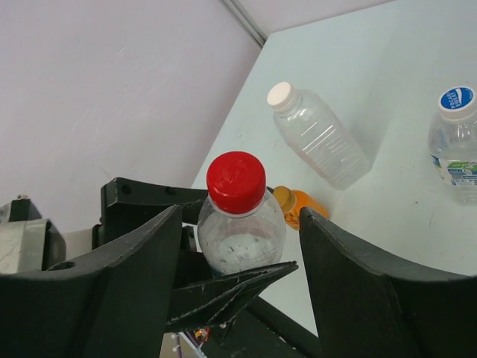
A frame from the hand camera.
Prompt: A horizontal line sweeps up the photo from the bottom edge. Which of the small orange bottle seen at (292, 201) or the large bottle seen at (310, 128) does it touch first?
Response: the small orange bottle

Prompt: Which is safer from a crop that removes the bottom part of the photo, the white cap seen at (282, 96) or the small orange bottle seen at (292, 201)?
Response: the white cap

